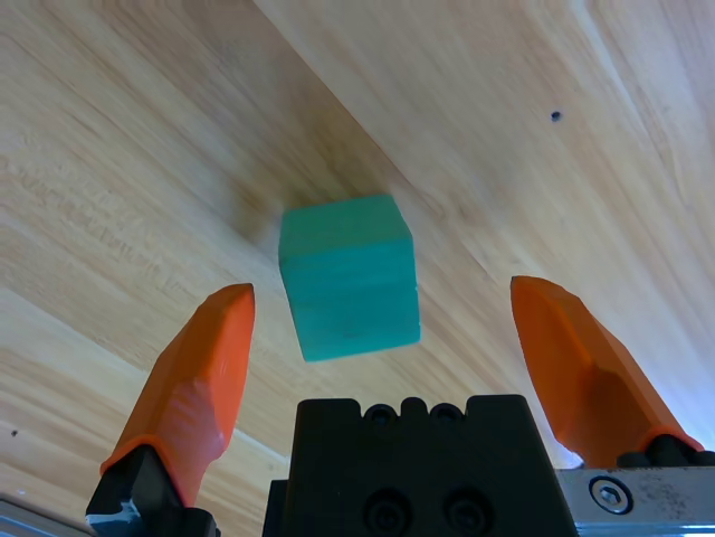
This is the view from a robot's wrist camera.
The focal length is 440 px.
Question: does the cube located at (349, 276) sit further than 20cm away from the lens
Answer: No

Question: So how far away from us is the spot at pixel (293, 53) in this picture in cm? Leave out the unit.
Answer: 13.8

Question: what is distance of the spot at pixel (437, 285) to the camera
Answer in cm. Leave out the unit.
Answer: 18.6

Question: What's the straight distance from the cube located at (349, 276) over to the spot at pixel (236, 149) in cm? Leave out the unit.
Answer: 6.1

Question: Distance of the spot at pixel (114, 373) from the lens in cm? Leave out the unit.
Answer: 19.1

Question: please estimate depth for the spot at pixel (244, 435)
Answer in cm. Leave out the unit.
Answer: 21.8

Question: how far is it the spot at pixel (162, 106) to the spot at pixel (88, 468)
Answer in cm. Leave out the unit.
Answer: 18.4

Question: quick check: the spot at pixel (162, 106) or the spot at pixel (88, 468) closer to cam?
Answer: spot at pixel (162, 106)

